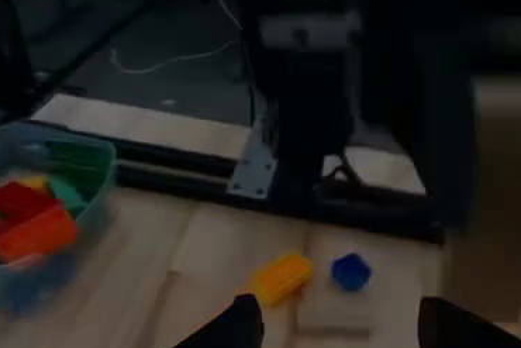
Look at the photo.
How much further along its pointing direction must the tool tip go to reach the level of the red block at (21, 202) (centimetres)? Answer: Roughly 32.8 cm ahead of the tips.
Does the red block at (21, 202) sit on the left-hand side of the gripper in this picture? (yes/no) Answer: yes
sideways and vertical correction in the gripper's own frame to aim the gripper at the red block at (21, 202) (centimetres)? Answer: It's 28.5 cm to the left and 5.8 cm down.
